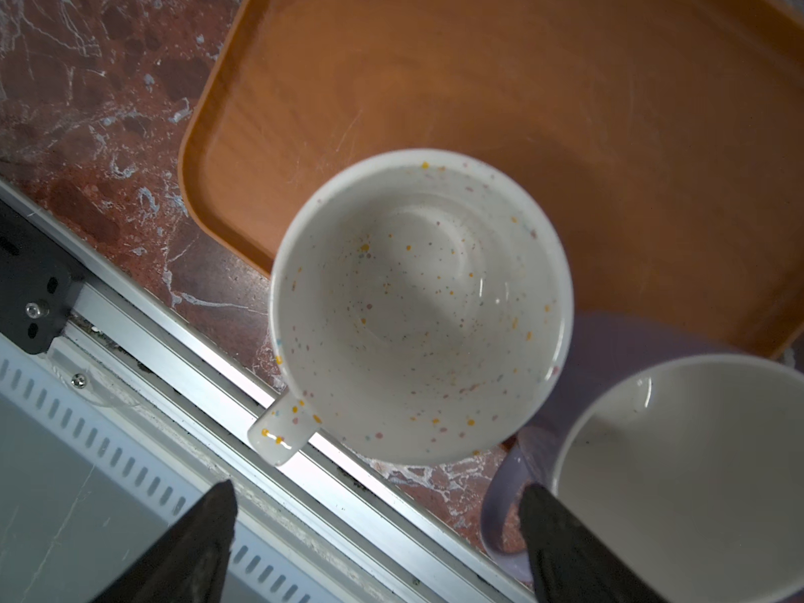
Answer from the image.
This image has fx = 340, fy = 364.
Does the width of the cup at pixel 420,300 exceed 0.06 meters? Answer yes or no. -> Yes.
